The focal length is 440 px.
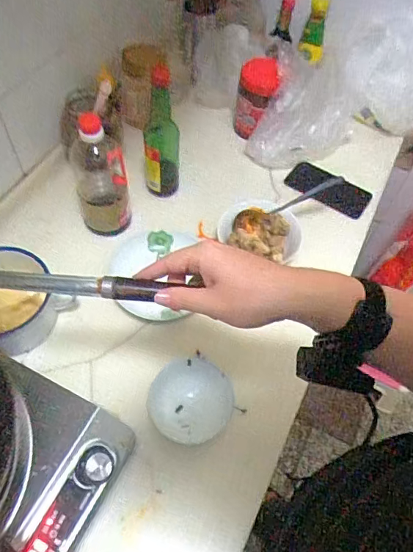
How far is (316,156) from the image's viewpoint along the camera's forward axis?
3.290ft

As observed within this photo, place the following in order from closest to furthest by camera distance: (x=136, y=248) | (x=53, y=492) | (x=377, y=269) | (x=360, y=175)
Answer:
(x=53, y=492) → (x=136, y=248) → (x=360, y=175) → (x=377, y=269)

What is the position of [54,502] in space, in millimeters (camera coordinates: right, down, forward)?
(-170, 254, 494)

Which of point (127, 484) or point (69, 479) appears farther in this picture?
point (127, 484)

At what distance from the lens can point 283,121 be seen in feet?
2.987

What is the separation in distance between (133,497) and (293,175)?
65.6 cm

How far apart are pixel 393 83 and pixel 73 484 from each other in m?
1.052

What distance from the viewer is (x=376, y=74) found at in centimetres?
99.7

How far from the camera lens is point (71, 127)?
808mm

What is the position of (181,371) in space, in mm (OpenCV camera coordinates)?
(-35, 133, 619)

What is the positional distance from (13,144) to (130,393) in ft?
1.610

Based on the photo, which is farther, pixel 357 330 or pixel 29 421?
pixel 29 421

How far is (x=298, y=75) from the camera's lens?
2.728 feet

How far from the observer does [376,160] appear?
1.073 m

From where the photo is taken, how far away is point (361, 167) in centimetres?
108.2

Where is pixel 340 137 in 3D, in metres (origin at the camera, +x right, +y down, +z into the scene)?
(0.298, -0.307, 0.978)

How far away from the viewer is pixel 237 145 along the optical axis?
3.103ft

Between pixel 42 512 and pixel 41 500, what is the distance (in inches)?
0.48

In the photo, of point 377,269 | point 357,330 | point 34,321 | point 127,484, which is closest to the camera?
point 357,330

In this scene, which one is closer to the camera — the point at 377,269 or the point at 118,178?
the point at 118,178

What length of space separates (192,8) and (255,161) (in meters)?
0.334

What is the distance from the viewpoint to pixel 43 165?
817 mm

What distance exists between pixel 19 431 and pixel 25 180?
1.591 feet
